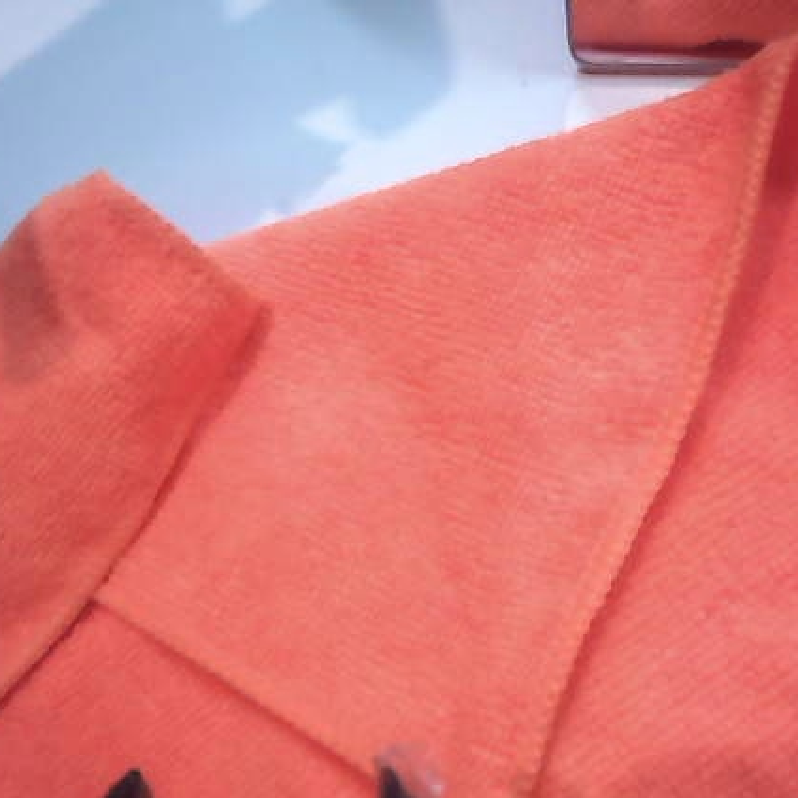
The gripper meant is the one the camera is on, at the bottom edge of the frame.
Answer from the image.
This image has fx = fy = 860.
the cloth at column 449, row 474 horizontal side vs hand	Right.
